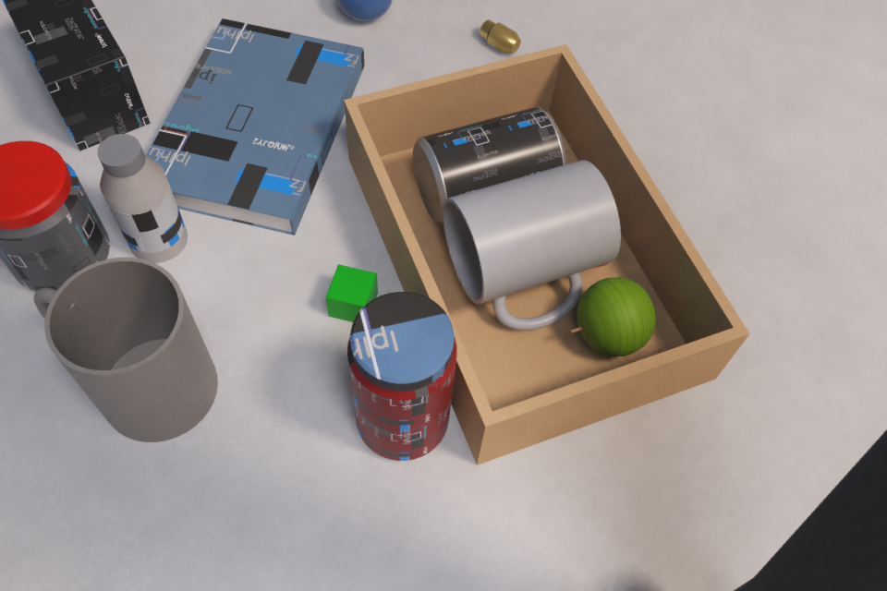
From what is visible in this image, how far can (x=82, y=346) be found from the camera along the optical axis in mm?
580

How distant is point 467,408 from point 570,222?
0.501ft

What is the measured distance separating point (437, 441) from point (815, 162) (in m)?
0.44

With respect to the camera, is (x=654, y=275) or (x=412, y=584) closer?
(x=412, y=584)

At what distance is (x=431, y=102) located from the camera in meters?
0.71

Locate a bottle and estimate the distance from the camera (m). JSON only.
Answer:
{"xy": [140, 199], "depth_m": 0.617}

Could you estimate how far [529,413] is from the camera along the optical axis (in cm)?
55.4

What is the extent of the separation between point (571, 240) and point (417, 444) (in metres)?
0.18

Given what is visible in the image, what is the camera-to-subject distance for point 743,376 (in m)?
0.65

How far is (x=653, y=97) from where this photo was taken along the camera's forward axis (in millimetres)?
800

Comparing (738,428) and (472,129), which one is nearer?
(738,428)

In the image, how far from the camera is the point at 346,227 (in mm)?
710

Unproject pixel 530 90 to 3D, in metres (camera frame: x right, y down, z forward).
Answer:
(0.077, -0.182, 0.747)

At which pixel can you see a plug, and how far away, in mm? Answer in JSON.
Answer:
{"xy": [500, 36], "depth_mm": 805}

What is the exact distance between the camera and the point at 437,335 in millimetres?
509

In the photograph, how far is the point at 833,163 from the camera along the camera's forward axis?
0.77 meters

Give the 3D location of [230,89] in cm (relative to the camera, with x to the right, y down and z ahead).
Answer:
(-19.0, -18.5, 75.3)

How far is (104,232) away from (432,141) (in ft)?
0.89

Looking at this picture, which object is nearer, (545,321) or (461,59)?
(545,321)
